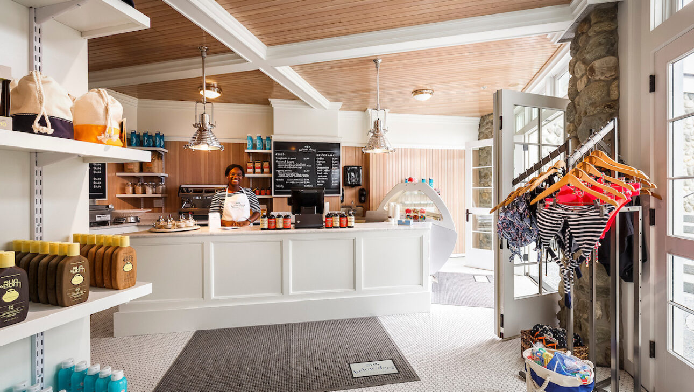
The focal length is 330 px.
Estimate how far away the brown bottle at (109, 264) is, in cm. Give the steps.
Opposite edges: (114, 235), (106, 288)
Real size ≈ 19.4 cm
Size in pixels = √((114 − 106)² + (288 − 235)²) = 54 px
Depth = focal length × real size ÷ size in pixels = 330 × 19.4 ÷ 54 = 118.6 cm
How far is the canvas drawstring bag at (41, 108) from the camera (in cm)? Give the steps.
Opposite edges: (39, 72), (40, 134)
Real size ≈ 18.8 cm
Size in pixels = √((40 − 39)² + (134 − 72)²) = 62 px
Depth = focal length × real size ÷ size in pixels = 330 × 18.8 ÷ 62 = 100.1 cm
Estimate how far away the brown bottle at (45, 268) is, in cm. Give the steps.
Opposite edges: (51, 242), (39, 302)
Real size ≈ 19.6 cm
Size in pixels = √((51 − 39)² + (302 − 242)²) = 61 px
Depth = focal length × real size ÷ size in pixels = 330 × 19.6 ÷ 61 = 106.0 cm
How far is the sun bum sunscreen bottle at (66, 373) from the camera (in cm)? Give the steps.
Opposite edges: (71, 358), (66, 391)
Real size ≈ 13.3 cm
Size in pixels = √((71 − 66)² + (391 − 358)²) = 33 px
Depth = focal length × real size ÷ size in pixels = 330 × 13.3 ÷ 33 = 133.0 cm
